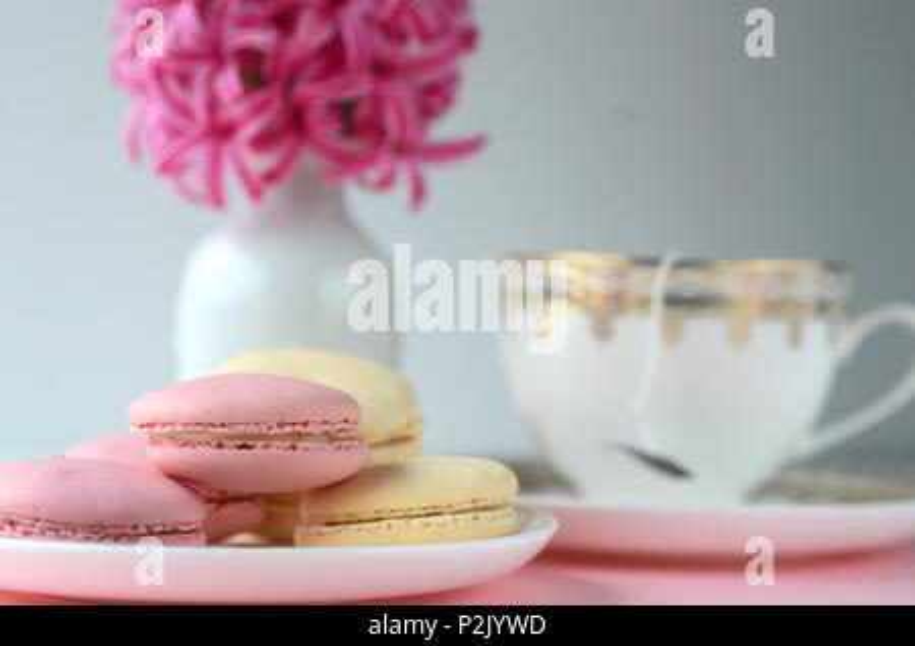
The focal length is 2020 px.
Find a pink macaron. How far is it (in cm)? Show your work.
Location: (251, 433)
Edges: (131, 425), (367, 445)
Size in the image = sqrt((367 - 131)^2 + (445 - 425)^2) = 237 px
Actual size: about 4.6 cm
Depth = focal length * actual size / size in the image = 2020 * 4.6 / 237 = 39.2 cm
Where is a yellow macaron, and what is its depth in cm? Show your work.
Location: (411, 504)
Edges: (299, 521), (517, 490)
Size in the image = sqrt((517 - 299)^2 + (521 - 490)^2) = 220 px
Actual size: about 4.3 cm
Depth = focal length * actual size / size in the image = 2020 * 4.3 / 220 = 39.5 cm
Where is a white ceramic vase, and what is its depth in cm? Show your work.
Location: (275, 281)
Edges: (177, 344), (358, 230)
Size in the image = sqrt((358 - 177)^2 + (344 - 230)^2) = 214 px
Actual size: about 5.9 cm
Depth = focal length * actual size / size in the image = 2020 * 5.9 / 214 = 55.7 cm
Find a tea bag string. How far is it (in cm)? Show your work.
Location: (653, 350)
Edges: (641, 445), (667, 252)
Size in the image = sqrt((667 - 641)^2 + (445 - 252)^2) = 195 px
Actual size: about 4.8 cm
Depth = focal length * actual size / size in the image = 2020 * 4.8 / 195 = 49.7 cm
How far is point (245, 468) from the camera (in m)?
0.39
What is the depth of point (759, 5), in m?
0.71
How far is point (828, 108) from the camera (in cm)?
72.3
